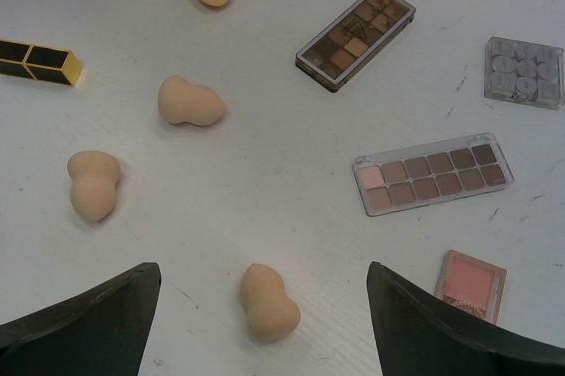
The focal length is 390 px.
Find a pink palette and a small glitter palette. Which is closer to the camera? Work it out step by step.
Pink palette: pixel (471, 284), depth ≈ 30.6 cm
Small glitter palette: pixel (524, 71), depth ≈ 36.9 cm
Depths: 30.6 < 36.9
Closer: pink palette
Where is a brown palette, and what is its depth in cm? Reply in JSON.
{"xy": [360, 33], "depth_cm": 38.1}
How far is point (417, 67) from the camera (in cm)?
37.8
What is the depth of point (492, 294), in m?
0.302
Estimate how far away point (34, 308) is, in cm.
29.8
